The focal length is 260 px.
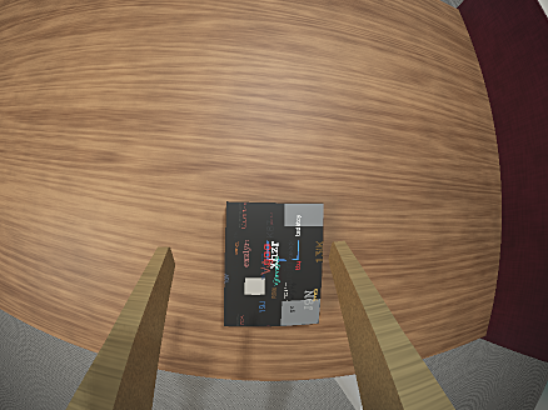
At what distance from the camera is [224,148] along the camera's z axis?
1.189 ft

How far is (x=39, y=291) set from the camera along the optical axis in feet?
1.00

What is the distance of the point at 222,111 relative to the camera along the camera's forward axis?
0.36m

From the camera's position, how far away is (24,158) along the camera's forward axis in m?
0.31

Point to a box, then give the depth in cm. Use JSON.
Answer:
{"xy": [273, 264], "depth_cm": 32.9}

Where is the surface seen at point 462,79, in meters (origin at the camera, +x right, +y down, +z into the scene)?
(0.444, -0.265, 0.446)

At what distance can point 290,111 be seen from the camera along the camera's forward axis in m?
0.38

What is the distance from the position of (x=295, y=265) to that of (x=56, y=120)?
45.1cm

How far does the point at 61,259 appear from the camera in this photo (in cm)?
31.6

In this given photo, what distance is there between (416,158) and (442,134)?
93 mm

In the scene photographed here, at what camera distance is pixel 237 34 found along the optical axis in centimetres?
37.4

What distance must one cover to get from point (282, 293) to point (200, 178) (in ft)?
0.63

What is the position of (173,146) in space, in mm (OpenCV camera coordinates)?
(-145, -82, 351)

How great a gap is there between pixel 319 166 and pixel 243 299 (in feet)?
0.70

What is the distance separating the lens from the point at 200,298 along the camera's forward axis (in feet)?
1.14
